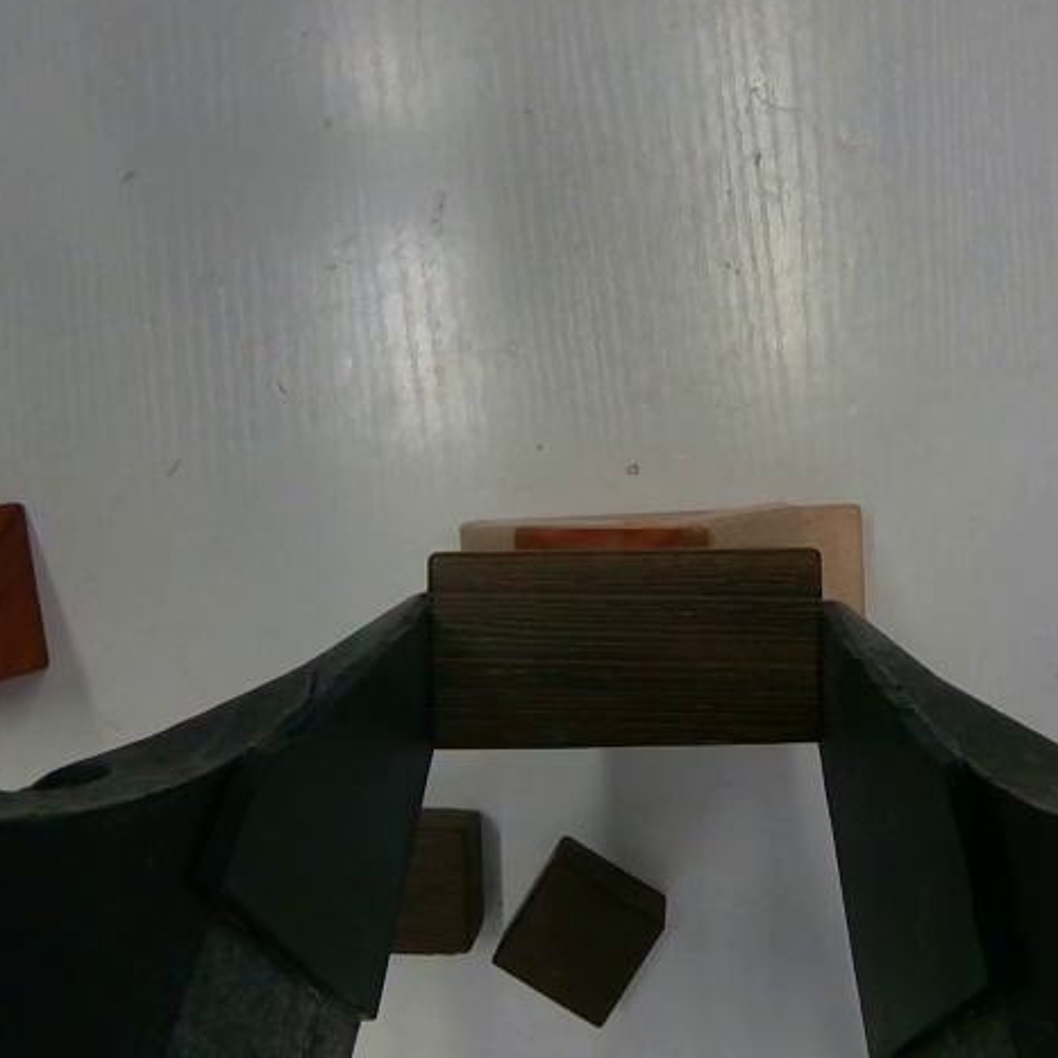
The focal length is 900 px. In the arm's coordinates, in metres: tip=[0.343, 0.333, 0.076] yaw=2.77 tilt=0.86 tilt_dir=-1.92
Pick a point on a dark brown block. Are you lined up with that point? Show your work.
Dark brown block: pixel (589, 922)
Spot straight below the gripper: (628, 619)
Offset right in the picture ≈ -0.013 m
Offset up in the picture ≈ -0.077 m
Picture right, in the arm's axes = (cos(yaw), sin(yaw)) = (cos(2.77), sin(2.77)) = (-0.932, 0.363)
Picture up, in the arm's axes = (-sin(yaw), cos(yaw)) = (-0.363, -0.932)
Move = offset right · picture right + offset up · picture up = -0.013 · (-0.932, 0.363) + (-0.077) · (-0.363, -0.932) = (0.040, 0.067) m
Goal = tip + move = (0.343, 0.333) + (0.040, 0.067) = (0.383, 0.400) m
Length of the move = √(0.040² + 0.067²) = 0.078 m
Lined up (within 0.02 m)? 0.078 ≥ 0.02, so no
